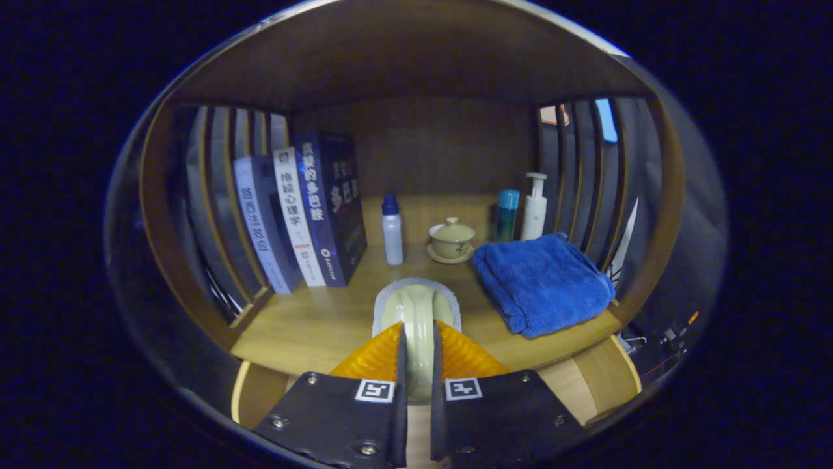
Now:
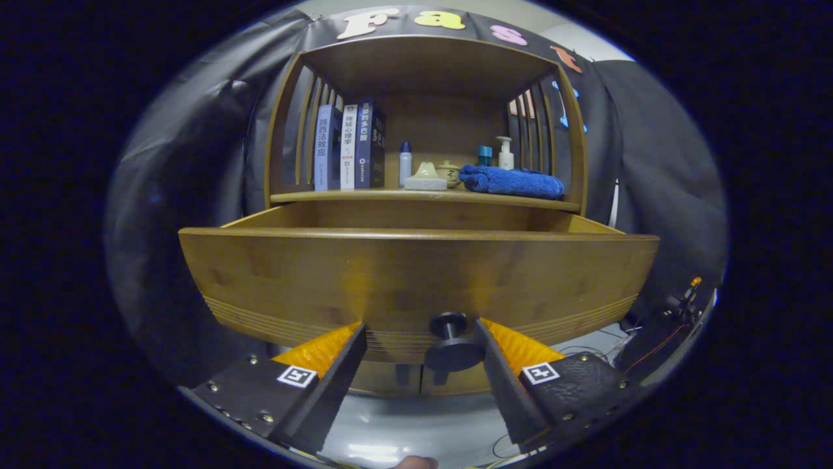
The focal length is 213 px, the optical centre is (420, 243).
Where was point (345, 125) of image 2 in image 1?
[283, 191]
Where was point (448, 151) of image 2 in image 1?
[453, 189]
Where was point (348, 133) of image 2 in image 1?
[291, 205]
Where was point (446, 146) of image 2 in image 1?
[450, 181]
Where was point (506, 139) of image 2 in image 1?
[539, 177]
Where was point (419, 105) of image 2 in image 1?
[404, 115]
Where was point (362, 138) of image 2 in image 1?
[314, 215]
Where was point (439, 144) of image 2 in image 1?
[440, 179]
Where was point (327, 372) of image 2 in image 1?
on the gripper
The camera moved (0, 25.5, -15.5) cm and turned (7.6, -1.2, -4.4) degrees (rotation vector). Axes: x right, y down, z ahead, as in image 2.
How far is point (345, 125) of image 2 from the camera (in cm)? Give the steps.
In image 1: (283, 191)
Lens distortion: too large to triangulate
Estimated depth ≈ 40.8 cm
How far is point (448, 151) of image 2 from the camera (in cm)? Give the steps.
In image 1: (453, 189)
Lens distortion: too large to triangulate
Estimated depth ≈ 58.5 cm
